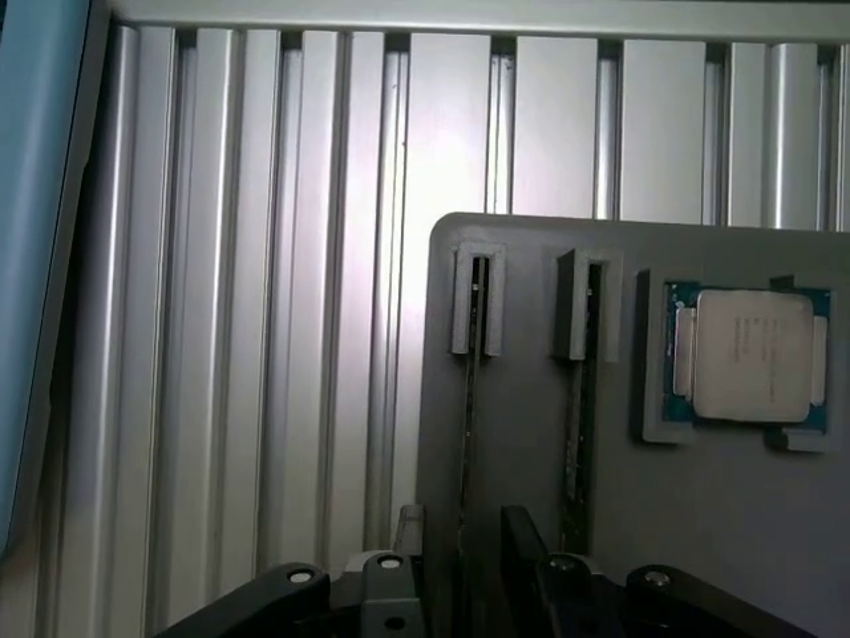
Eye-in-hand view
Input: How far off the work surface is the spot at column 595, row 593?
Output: 101mm
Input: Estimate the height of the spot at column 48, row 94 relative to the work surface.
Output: 33mm
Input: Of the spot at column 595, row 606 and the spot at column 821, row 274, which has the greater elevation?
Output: The spot at column 595, row 606
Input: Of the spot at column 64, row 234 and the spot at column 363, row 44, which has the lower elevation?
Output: The spot at column 363, row 44
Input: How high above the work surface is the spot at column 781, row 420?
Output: 21mm
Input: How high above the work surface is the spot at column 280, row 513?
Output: 0mm
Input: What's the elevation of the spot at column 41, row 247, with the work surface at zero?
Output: 32mm
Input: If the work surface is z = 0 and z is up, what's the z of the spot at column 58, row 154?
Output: 30mm
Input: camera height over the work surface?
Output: 192mm
